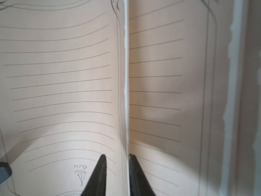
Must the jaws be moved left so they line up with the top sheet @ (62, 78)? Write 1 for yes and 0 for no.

1

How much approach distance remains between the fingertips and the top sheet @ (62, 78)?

About 6.3 centimetres, forward only.

